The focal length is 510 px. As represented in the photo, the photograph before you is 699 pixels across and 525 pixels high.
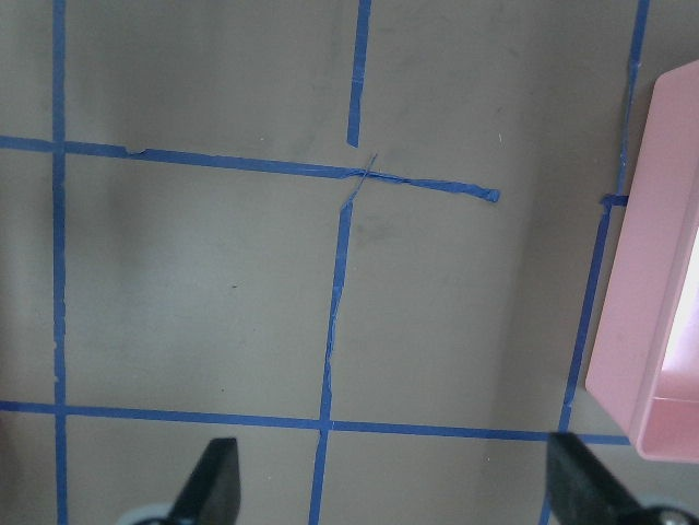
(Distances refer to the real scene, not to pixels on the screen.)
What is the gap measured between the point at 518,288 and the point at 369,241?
146 mm

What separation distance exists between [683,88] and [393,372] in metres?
0.338

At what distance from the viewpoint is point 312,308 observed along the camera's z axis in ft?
1.517

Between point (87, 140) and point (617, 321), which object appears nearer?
point (87, 140)

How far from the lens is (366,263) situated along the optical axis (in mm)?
457

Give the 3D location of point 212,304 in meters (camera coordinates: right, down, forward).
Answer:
(-0.124, 0.036, 0.456)

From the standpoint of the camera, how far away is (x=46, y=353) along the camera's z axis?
45.7cm

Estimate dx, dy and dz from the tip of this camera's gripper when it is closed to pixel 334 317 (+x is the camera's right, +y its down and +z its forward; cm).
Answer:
(-2.7, -0.9, 30.5)

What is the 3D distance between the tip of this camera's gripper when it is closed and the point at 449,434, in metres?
0.364

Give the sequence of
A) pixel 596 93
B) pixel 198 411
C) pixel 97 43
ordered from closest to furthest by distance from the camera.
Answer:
pixel 97 43
pixel 596 93
pixel 198 411

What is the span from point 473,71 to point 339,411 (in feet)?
1.080

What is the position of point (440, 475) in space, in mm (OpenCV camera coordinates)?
(90, 210, 505)

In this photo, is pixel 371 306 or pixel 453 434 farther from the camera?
pixel 453 434

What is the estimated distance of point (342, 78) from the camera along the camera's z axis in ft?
1.388

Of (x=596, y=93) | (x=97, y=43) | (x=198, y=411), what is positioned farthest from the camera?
(x=198, y=411)

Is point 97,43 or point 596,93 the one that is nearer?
point 97,43

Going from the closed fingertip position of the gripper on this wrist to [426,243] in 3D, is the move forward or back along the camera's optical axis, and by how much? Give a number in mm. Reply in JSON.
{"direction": "forward", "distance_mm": 296}

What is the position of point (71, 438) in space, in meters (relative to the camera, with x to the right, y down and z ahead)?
(-0.262, 0.163, 0.475)

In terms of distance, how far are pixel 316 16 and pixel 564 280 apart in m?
0.318

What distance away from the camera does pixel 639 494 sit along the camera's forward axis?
52.6cm

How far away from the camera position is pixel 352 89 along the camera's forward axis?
42.5cm

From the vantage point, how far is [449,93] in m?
0.431

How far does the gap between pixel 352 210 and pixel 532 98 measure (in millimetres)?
182

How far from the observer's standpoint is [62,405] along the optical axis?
46.7 cm

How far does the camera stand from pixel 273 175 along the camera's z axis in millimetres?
436

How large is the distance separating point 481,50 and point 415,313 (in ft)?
0.767

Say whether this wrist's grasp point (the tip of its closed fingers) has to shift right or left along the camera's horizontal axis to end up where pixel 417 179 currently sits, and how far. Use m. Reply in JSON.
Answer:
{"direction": "right", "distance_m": 0.046}
